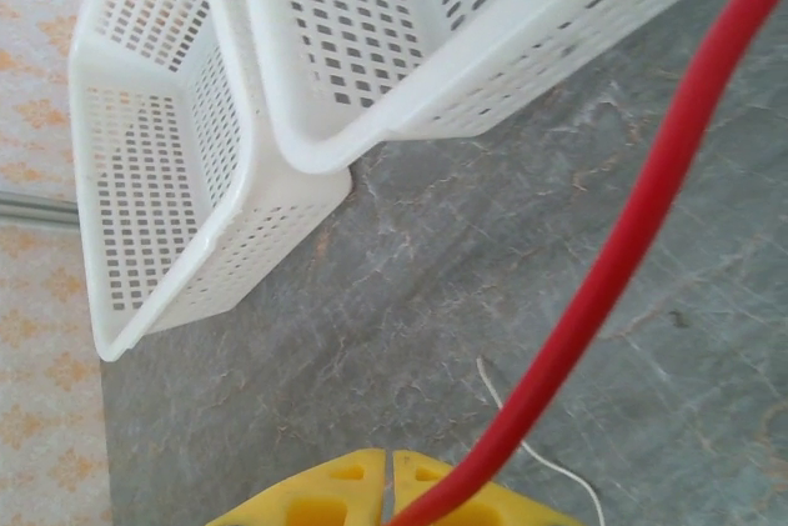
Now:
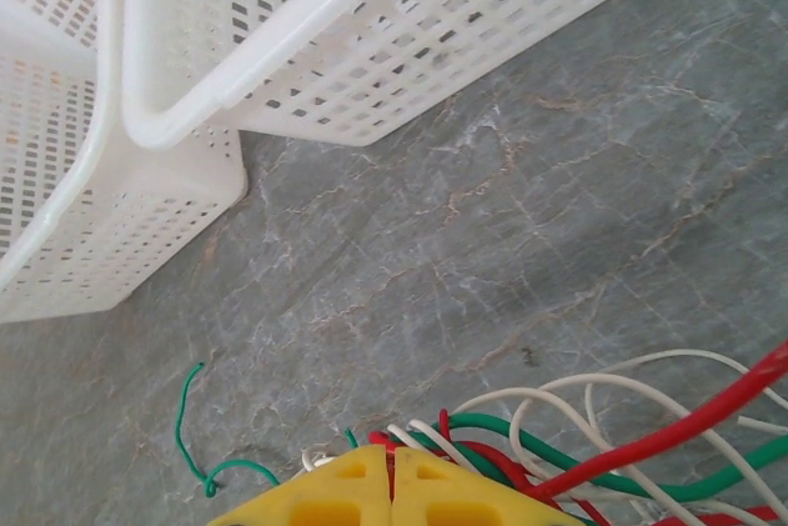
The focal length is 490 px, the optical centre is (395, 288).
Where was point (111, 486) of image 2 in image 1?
[260, 466]
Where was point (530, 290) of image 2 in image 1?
[671, 257]
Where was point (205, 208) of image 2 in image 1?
[320, 209]
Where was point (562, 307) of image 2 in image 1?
[709, 271]
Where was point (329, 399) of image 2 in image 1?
[471, 373]
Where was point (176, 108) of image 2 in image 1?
[343, 136]
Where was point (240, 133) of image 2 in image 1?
hidden
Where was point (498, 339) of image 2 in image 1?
[644, 305]
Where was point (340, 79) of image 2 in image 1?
[479, 85]
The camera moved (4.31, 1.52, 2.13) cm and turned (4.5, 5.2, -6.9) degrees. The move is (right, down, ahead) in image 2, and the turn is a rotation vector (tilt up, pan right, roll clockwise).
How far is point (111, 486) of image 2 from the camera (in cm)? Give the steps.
In image 1: (260, 466)
Lens distortion: small
Without the rotation = (260, 466) rotated by (-4.5, -5.2, 6.9) degrees = (181, 496)
Shift in x = 181 - 111 = 70 px
Pixels from centre = 181 - 395 = -214 px
Depth = (focal length * move right - pixels from centre * move ahead) / shift = (490 * 4.31 - (-214) * 2.13) / 70 = (2111.9 - (-455.82)) / 70 = 2567.72 / 70 = 36.7 cm
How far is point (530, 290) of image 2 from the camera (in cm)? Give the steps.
In image 1: (671, 257)
Lens distortion: small
Without the rotation = (671, 257) rotated by (-4.5, -5.2, 6.9) degrees = (615, 325)
Shift in x = 615 - 530 = 85 px
Pixels from centre = 615 - 395 = 220 px
Depth = (focal length * move right - pixels from centre * move ahead) / shift = (490 * 4.31 - 220 * 2.13) / 85 = (2111.9 - 468.6) / 85 = 1643.3 / 85 = 19.3 cm
